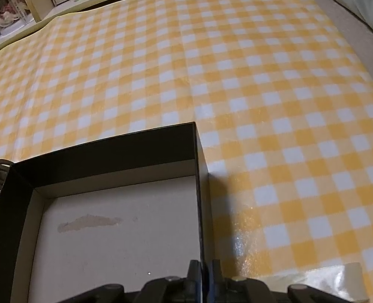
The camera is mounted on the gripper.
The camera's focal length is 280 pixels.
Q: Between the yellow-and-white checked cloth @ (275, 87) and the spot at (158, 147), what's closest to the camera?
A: the spot at (158, 147)
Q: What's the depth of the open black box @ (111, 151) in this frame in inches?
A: 9 inches
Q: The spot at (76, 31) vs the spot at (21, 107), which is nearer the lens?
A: the spot at (21, 107)
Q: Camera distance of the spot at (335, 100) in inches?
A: 11 inches
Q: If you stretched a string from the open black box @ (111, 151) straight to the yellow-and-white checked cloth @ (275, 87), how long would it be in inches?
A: 8 inches
